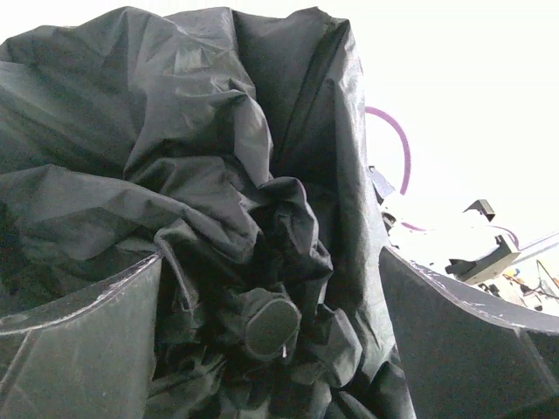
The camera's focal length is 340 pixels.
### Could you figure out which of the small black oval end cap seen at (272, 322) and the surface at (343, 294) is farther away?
The surface at (343, 294).

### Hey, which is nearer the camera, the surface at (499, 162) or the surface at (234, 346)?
The surface at (234, 346).

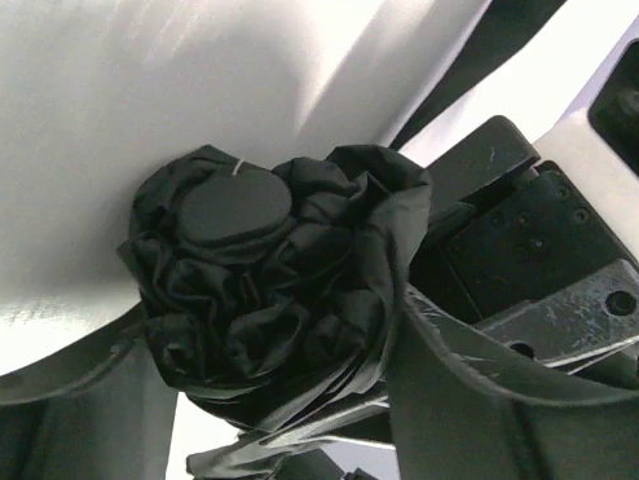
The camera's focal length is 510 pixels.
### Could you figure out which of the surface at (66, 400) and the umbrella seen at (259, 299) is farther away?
The umbrella seen at (259, 299).

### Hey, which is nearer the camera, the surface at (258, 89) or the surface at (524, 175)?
The surface at (258, 89).

